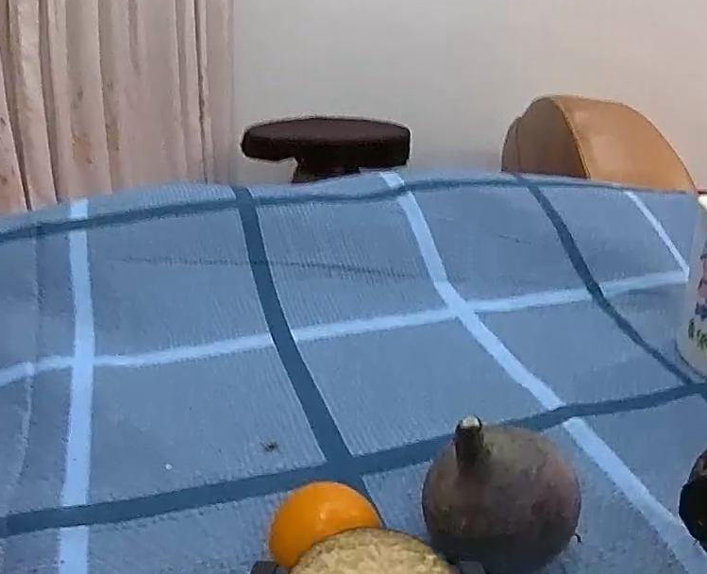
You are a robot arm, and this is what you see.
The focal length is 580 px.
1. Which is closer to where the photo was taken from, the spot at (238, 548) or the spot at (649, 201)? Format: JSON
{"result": "spot at (238, 548)"}
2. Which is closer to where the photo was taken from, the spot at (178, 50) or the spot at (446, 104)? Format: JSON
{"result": "spot at (178, 50)"}
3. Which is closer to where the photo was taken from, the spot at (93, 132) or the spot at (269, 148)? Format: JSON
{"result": "spot at (93, 132)"}
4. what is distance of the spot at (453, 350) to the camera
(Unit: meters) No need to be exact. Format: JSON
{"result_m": 0.3}
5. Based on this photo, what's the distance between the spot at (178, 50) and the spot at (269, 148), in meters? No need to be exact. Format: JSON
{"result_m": 0.5}
